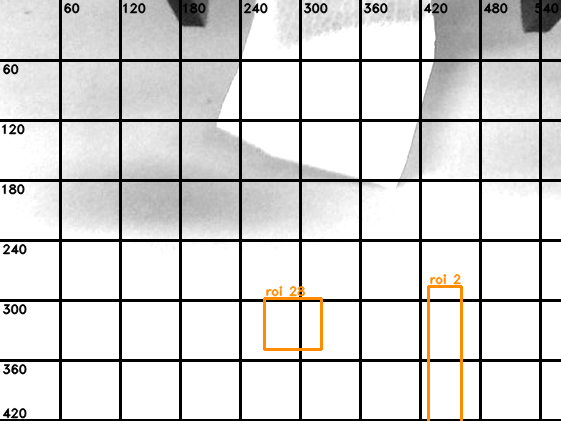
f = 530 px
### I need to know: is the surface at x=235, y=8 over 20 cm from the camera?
yes

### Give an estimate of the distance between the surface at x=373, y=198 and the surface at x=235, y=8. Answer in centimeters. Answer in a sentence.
That's roughly 10.8 cm.

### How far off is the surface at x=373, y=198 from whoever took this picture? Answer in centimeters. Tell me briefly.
Around 22.0 cm.

